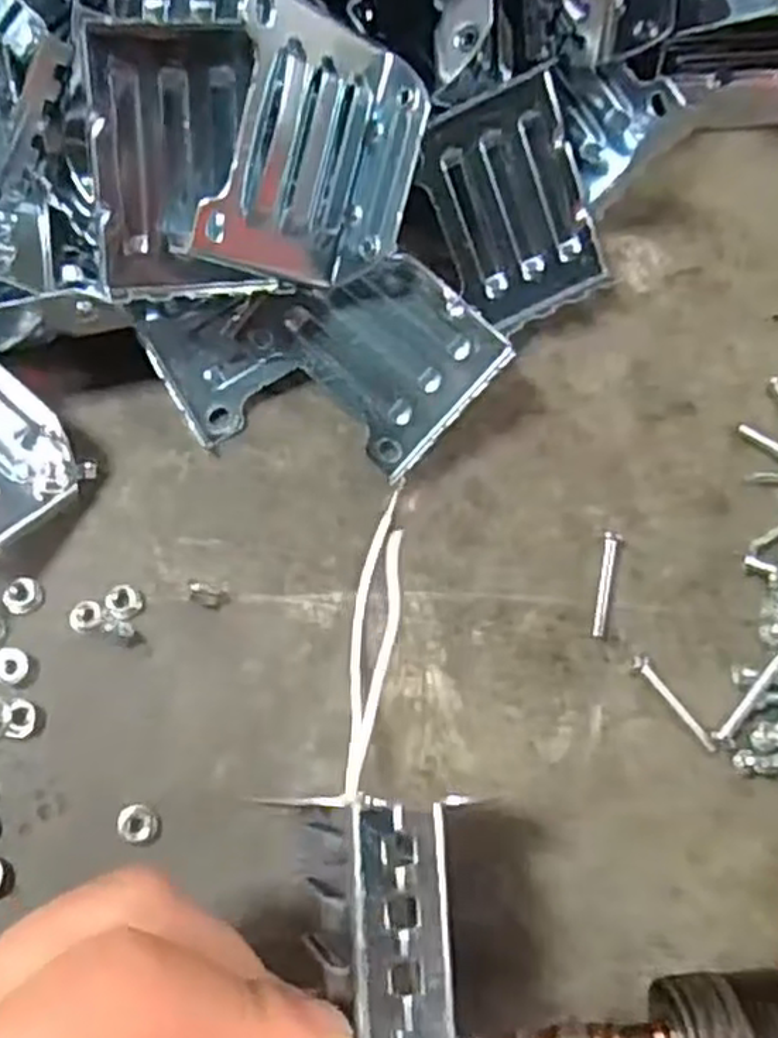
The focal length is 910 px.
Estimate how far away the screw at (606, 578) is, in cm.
23.0
